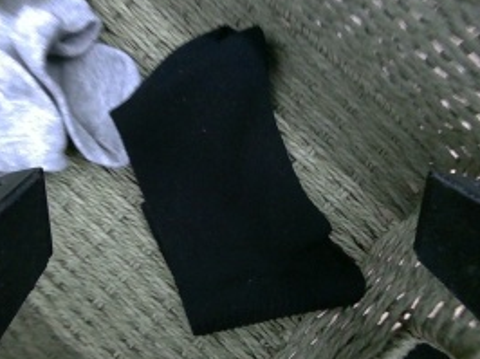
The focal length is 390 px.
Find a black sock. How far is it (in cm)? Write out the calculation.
Location: (231, 186)
Edge pixels: (173, 50), (282, 316)
Size in pixels = sqrt((282 - 173)^2 + (316 - 50)^2) = 287 px
True size ≈ 13.9 cm
Distance from the camera = focal length * true size / size in pixels = 390 * 13.9 / 287 = 18.9 cm
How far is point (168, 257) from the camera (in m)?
0.192
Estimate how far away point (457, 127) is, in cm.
17.5
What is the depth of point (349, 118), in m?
0.209
